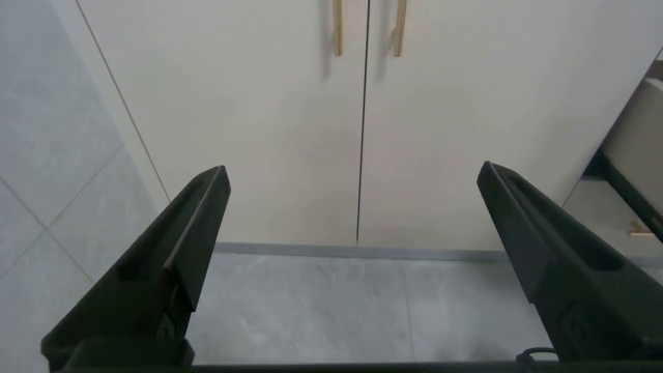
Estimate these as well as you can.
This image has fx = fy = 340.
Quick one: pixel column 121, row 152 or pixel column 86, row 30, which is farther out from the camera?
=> Pixel column 121, row 152
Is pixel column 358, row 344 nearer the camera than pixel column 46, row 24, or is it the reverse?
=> Pixel column 46, row 24
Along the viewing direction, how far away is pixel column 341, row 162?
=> 608mm
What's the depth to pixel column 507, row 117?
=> 523mm
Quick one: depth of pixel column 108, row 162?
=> 568mm
